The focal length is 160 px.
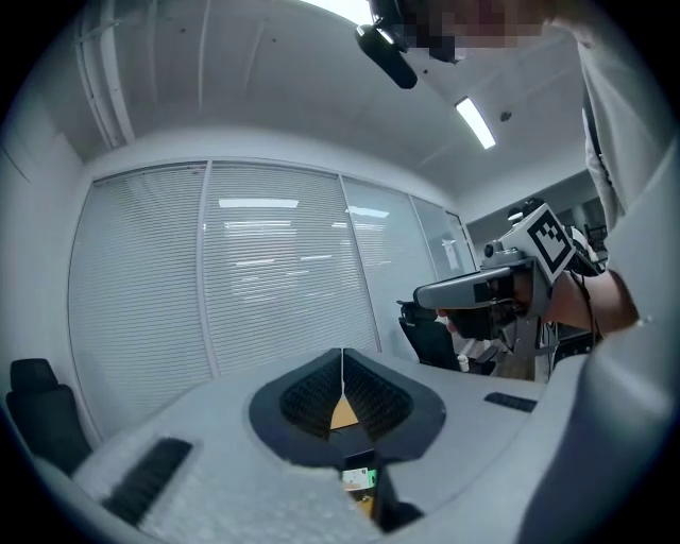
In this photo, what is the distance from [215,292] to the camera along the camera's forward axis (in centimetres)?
73.9

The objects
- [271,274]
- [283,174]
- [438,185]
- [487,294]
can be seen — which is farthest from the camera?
[438,185]

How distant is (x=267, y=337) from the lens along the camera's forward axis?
2.704ft

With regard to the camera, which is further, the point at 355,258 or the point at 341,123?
the point at 341,123

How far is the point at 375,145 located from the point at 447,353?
251.5cm

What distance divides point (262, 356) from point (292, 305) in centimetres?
34.3

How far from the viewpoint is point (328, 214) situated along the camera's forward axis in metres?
1.221

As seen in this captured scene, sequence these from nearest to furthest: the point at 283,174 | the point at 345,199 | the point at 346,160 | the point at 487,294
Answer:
1. the point at 487,294
2. the point at 283,174
3. the point at 345,199
4. the point at 346,160

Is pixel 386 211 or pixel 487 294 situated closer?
pixel 487 294

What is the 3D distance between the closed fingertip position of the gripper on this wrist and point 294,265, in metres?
0.946

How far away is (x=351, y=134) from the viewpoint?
1677 millimetres

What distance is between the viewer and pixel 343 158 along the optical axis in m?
1.479

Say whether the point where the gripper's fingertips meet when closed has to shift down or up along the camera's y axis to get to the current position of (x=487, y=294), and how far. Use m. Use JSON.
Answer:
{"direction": "up", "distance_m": 0.031}

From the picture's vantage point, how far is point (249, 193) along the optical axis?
0.948 metres

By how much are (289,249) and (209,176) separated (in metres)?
0.763

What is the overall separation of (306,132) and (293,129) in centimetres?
13.6

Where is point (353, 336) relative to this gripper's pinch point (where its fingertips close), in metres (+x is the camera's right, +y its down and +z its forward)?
(0.082, 0.410, 0.963)

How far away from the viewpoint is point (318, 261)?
3.561ft

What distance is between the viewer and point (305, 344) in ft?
2.997

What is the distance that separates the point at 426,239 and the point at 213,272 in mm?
2133

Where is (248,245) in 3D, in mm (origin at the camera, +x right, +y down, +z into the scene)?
(-557, -147, 886)

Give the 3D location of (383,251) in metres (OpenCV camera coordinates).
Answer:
(0.381, -0.170, 1.399)

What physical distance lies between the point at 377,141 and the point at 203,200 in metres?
2.325

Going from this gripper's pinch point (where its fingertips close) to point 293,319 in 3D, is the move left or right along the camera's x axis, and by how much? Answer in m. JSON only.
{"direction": "left", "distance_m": 0.288}

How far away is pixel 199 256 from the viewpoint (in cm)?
71.1

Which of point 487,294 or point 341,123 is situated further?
point 341,123

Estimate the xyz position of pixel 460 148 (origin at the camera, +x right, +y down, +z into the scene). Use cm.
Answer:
(230.7, -234.8, 219.5)
